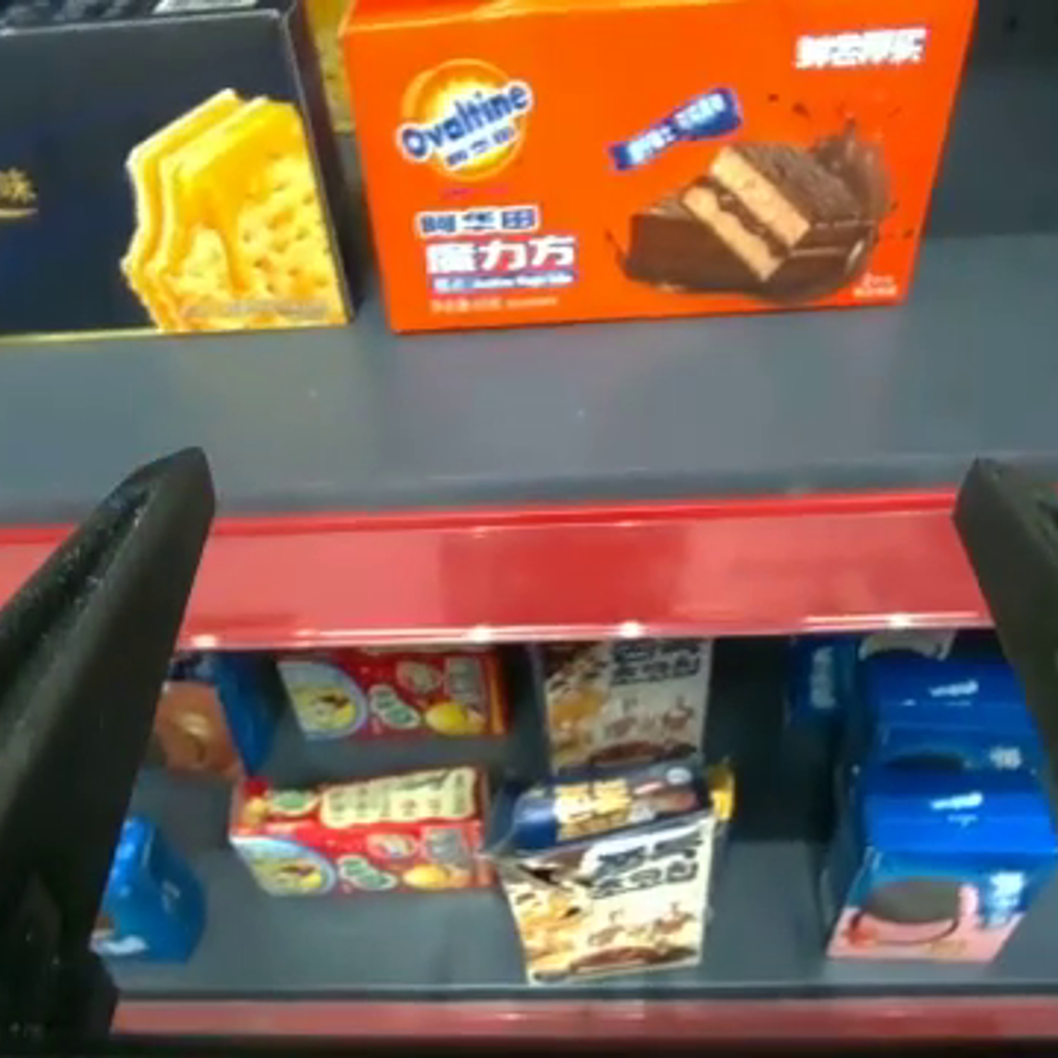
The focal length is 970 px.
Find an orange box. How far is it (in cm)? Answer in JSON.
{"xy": [642, 157], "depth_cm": 29.2}
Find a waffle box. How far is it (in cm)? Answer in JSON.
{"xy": [74, 160], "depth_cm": 29.8}
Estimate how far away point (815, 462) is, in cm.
28.0
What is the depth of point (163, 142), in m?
0.293
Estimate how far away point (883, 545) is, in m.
0.274
